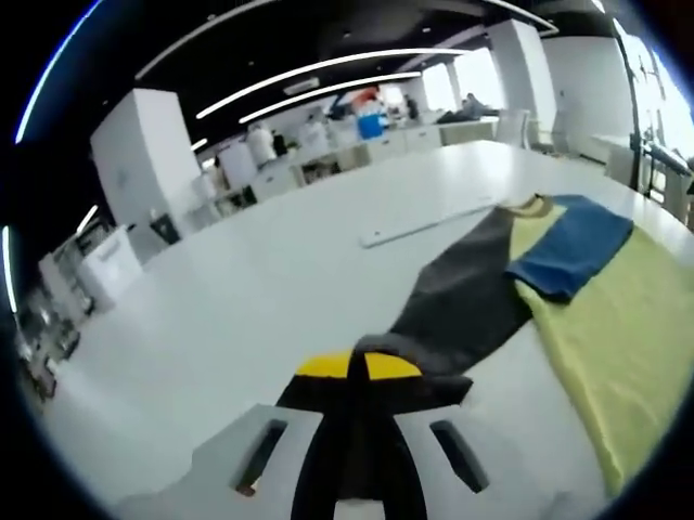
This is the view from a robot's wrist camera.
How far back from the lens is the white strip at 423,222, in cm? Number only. 36.6
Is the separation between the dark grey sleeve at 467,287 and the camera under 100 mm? No
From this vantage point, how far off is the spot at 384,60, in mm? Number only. 4401
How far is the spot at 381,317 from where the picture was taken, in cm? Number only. 22.6
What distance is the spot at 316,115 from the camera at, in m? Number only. 5.352
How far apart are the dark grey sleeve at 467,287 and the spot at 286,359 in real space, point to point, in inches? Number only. 7.8
